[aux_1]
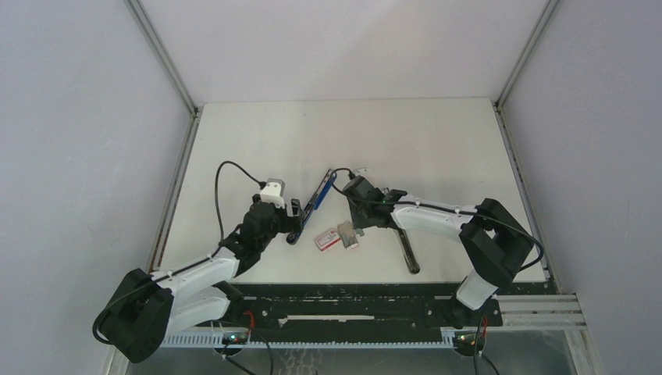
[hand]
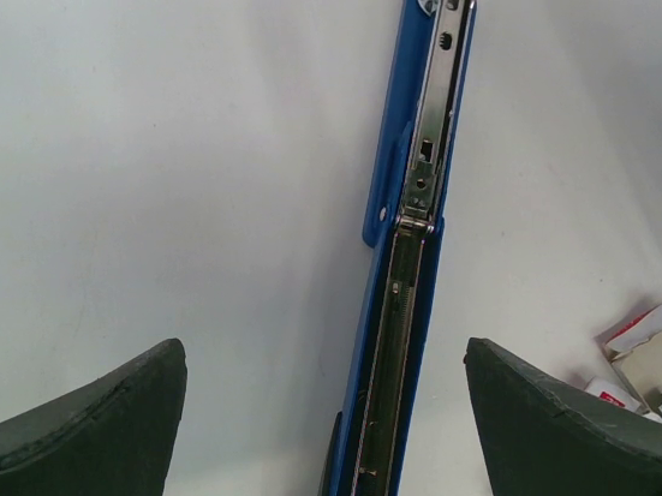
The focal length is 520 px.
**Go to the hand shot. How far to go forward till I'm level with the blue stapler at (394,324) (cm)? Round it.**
3

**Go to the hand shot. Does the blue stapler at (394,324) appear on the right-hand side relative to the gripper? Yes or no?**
Yes.

